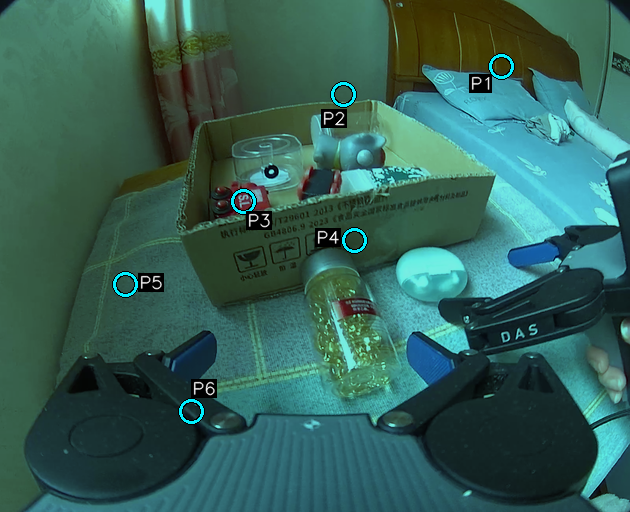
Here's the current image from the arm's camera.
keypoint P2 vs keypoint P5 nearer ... keypoint P5
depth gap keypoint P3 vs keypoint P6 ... 17.6 centimeters
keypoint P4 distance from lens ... 20.9 centimeters
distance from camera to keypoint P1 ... 105.8 centimeters
